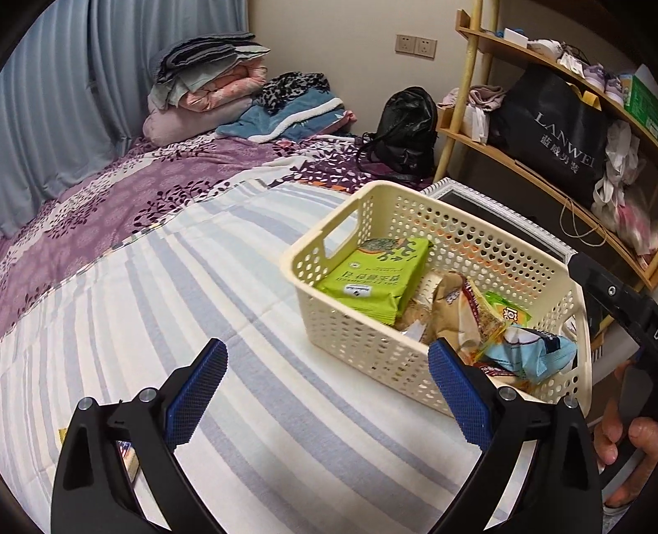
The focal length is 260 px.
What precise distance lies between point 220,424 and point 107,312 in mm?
255

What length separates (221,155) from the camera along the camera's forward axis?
82.1 cm

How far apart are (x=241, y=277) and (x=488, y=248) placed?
309mm

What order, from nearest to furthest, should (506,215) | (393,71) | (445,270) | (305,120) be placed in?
(445,270) → (506,215) → (393,71) → (305,120)

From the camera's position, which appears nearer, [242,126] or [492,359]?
[492,359]

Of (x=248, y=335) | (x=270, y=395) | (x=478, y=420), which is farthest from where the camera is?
(x=248, y=335)

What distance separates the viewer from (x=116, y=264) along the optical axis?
1.403 ft

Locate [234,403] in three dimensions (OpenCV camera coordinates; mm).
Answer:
(-88, 128, 204)

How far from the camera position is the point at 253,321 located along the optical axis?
0.887 feet

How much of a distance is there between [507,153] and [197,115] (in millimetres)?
1255

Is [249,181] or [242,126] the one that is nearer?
[249,181]

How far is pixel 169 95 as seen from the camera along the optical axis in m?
0.801

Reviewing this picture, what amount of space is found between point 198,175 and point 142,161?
0.449 m

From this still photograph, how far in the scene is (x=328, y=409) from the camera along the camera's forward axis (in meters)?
0.206

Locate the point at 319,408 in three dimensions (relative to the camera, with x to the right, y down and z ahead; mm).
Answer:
(-8, 129, 207)

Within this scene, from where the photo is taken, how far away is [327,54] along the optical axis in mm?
919

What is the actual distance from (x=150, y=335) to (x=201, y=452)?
0.157 m

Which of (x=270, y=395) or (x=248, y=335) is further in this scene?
(x=248, y=335)

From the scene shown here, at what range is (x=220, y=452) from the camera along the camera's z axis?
0.546ft

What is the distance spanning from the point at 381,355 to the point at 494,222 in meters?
0.485

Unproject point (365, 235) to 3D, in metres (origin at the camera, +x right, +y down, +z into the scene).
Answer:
(0.046, -0.039, 0.317)

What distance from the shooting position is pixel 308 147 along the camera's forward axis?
91.9cm

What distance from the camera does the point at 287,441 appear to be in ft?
0.598
